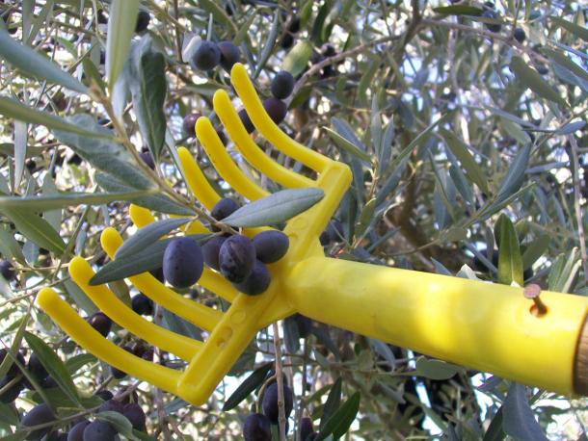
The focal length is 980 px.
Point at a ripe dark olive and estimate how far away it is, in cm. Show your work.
Pixel: (182, 263)
Endpoints: (180, 287), (185, 238)
Size in the image = √((185 - 180)² + (287 - 238)²) = 49 px
Physical size ≈ 2.0 cm
Depth = focal length × physical size / size in the image = 980 × 2.0 / 49 = 40.0 cm
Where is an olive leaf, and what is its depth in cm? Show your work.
Pixel: (137, 262)
Endpoints: (90, 282), (208, 234)
Size in the image = √((208 - 90)² + (282 - 234)²) = 127 px
Physical size ≈ 5.5 cm
Depth = focal length × physical size / size in the image = 980 × 5.5 / 127 = 42.4 cm
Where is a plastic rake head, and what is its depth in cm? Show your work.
Pixel: (194, 312)
Endpoints: (130, 373), (292, 142)
Size in the image = √((292 - 130)² + (373 - 142)²) = 282 px
Physical size ≈ 12.4 cm
Depth = focal length × physical size / size in the image = 980 × 12.4 / 282 = 43.1 cm
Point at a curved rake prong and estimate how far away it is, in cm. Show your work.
Pixel: (104, 344)
Endpoints: (37, 298), (176, 390)
Size in the image = √((176 - 37)² + (390 - 298)²) = 167 px
Physical size ≈ 7.1 cm
Depth = focal length × physical size / size in the image = 980 × 7.1 / 167 = 41.7 cm
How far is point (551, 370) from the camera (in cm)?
33.1
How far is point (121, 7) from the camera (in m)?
0.36
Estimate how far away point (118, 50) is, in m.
0.36
